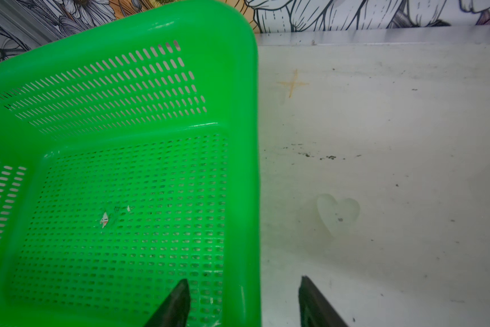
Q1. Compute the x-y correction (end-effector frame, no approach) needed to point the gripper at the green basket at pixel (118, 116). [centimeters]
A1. Left: 14 centimetres; up: 5 centimetres

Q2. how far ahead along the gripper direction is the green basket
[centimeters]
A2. 16 centimetres

